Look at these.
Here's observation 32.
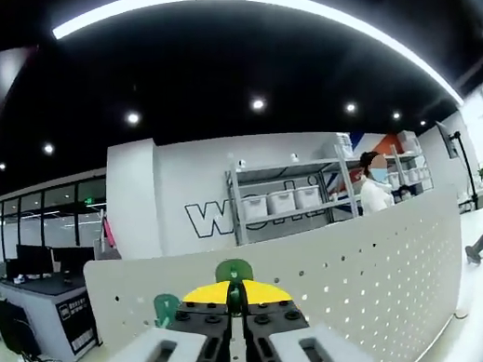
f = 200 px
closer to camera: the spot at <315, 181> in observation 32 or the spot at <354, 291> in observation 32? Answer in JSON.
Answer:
{"answer": "spot at <354, 291> in observation 32"}
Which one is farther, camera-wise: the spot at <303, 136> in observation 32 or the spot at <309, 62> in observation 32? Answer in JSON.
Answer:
{"answer": "spot at <303, 136> in observation 32"}
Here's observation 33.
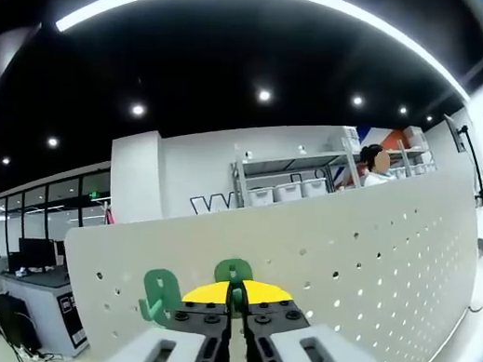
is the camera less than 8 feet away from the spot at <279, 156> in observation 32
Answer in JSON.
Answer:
{"answer": false}
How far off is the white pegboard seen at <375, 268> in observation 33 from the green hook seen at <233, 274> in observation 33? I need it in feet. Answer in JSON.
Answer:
{"answer_ft": 0.4}
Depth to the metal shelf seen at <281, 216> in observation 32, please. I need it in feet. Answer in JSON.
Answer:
{"answer_ft": 7.0}
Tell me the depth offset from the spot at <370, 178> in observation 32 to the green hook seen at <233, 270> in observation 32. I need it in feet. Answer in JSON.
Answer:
{"answer_ft": -4.3}
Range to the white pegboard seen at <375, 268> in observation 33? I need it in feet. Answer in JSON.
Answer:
{"answer_ft": 0.4}
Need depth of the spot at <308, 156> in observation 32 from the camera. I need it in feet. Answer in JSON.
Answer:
{"answer_ft": 10.3}
